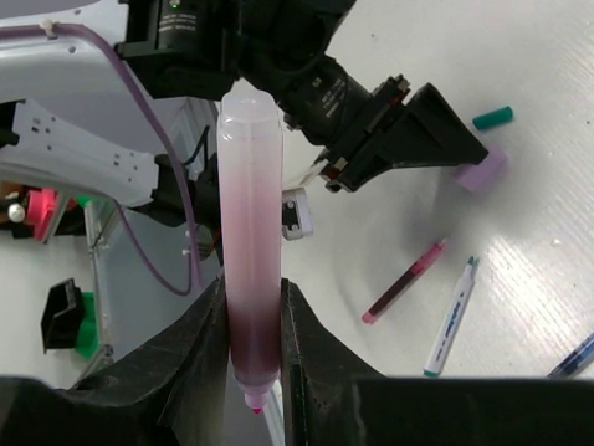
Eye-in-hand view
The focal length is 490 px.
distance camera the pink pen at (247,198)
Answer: 10.9 cm
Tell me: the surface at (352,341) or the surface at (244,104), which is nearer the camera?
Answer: the surface at (244,104)
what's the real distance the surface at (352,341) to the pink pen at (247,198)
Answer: 42.7 cm
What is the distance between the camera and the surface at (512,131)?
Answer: 42.0 cm
